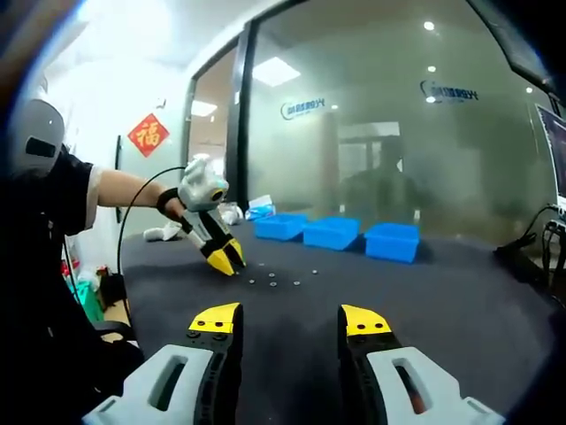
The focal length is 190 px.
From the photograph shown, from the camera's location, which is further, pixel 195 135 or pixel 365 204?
pixel 195 135

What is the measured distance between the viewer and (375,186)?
2.035 ft

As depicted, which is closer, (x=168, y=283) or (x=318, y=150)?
(x=168, y=283)

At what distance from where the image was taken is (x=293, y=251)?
1.428ft

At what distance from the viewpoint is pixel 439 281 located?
0.232m

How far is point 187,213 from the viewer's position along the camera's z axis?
0.276 meters

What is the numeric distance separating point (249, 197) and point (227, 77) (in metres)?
1.069

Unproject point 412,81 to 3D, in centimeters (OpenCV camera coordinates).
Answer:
(44.3, -50.0, 43.9)

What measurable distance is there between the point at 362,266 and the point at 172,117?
2000mm

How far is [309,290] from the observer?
257 millimetres

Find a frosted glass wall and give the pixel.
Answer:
(380,134)

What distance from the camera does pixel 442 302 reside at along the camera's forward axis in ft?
0.575

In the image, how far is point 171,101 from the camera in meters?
1.314

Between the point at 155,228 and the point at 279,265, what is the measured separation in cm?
44.8

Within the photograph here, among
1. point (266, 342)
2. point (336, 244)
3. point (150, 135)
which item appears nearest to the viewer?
point (266, 342)

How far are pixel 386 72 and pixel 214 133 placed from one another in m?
1.279

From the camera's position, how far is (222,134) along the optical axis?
1.234m

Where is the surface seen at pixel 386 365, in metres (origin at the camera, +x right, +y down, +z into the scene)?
(0.036, 0.056, 0.048)
